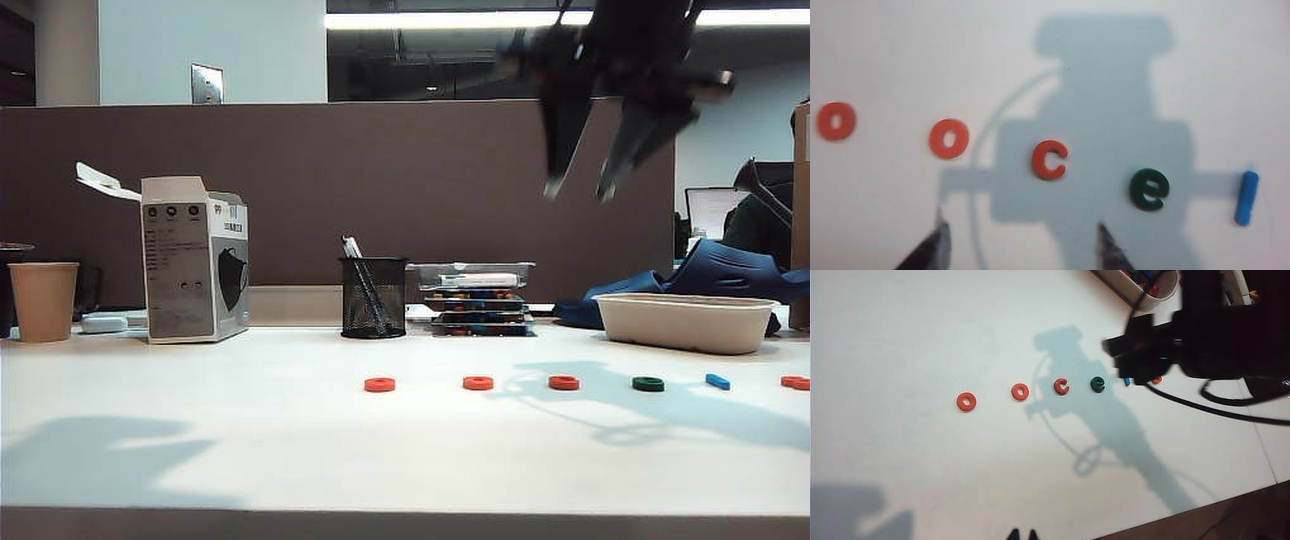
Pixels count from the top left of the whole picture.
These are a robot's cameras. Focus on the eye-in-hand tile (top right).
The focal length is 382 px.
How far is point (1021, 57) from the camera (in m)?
0.25
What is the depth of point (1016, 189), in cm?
24.0
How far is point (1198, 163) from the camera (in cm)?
23.6
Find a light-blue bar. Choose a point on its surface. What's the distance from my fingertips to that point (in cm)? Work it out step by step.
Where the fingertips would meet: at (1022, 231), depth ≈ 9.6 cm
Light-blue bar: at (1246, 197), depth ≈ 22.9 cm
Ahead = object depth − fingertip depth = 22.9 − 9.6 = 13.3 cm
Right of the fingertips ≈ 12.1 cm
Down from the fingertips ≈ 3.1 cm
Straight-line distance = √(ahead² + right² + down²) = √(13.3² + 12.1² + 3.1²) = 18.2 cm
